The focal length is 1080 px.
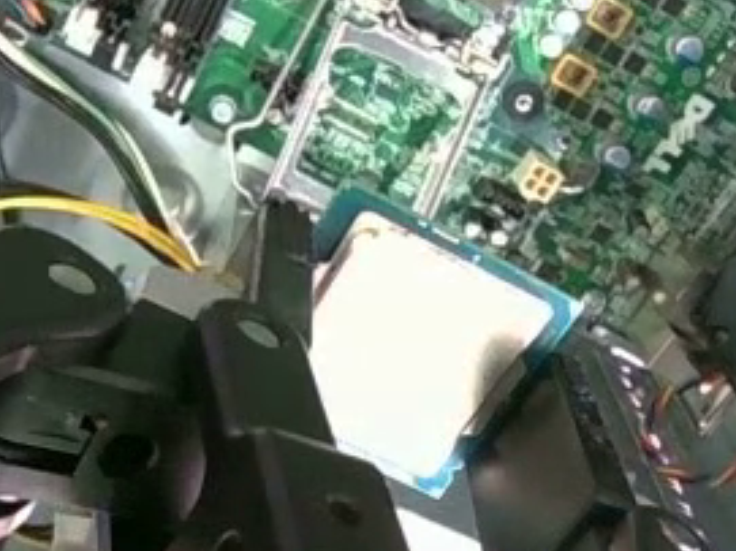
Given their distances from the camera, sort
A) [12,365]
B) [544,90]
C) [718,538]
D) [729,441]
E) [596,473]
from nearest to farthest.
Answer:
[12,365] < [596,473] < [718,538] < [729,441] < [544,90]

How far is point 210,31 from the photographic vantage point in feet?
1.013

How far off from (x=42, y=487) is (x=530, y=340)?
0.073 metres

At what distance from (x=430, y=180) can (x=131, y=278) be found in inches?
4.04

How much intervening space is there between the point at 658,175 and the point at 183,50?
0.147 meters

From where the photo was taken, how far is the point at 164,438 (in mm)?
108

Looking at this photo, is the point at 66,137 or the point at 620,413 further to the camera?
the point at 66,137

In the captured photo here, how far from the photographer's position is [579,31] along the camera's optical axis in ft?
1.037

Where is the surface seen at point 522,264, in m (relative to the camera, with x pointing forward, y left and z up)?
(0.346, -0.049, 0.003)

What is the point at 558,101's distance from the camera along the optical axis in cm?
32.5

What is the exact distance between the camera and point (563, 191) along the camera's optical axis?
0.337 metres

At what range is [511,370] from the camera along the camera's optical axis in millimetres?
152

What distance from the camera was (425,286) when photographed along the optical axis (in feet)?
0.478

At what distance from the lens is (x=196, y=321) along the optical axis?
0.113 meters

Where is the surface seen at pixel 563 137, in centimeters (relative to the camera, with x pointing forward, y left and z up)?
(33.0, -5.8, 4.1)

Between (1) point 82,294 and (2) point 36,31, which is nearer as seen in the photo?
(1) point 82,294

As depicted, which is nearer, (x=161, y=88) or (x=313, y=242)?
(x=313, y=242)

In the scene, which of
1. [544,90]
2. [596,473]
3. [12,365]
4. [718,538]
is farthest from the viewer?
[544,90]

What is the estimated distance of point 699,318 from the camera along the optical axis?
0.948ft

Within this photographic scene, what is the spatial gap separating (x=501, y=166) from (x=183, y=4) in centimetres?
10.4

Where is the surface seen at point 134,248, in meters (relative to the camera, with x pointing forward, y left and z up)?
(0.349, 0.076, 0.008)

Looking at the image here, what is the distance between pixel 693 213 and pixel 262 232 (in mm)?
231
